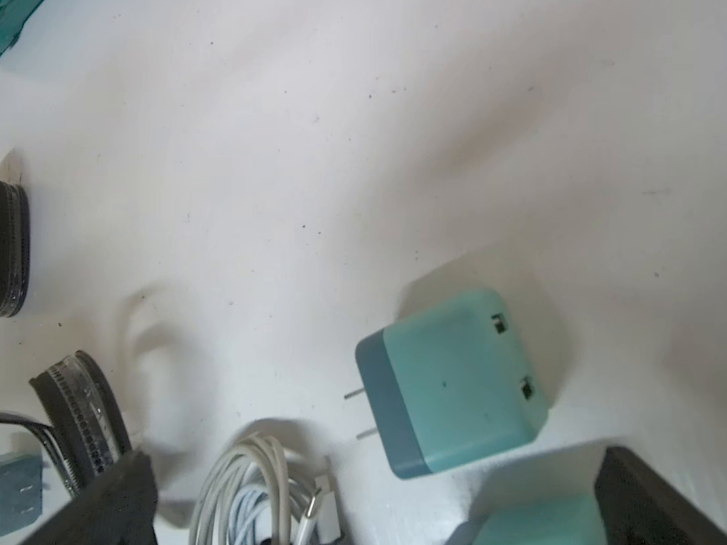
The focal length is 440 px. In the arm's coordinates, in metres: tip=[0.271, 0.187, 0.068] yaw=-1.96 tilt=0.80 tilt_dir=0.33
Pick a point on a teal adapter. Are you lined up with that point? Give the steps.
Teal adapter: at (456, 395)
Spot straight below the gripper: (441, 429)
Gap right in the picture ≈ 0.005 m
Gap up in the picture ≈ 0.010 m
Picture right, in the arm's axes = (cos(yaw), sin(yaw)) = (cos(-1.96), sin(-1.96)) = (-0.379, -0.925)
Picture up, in the arm's axes = (-sin(yaw), cos(yaw)) = (0.925, -0.379)
Move = gap right × picture right + gap up × picture up = 0.005 × (-0.379, -0.925) + 0.010 × (0.925, -0.379) = (0.007, -0.008) m
Target = tip + move = (0.271, 0.187) + (0.007, -0.008) = (0.278, 0.179) m
Distance to move = √(0.007² + (-0.008)²) = 0.011 m
Lined up (within 0.02 m)? 0.011 < 0.02, so yes
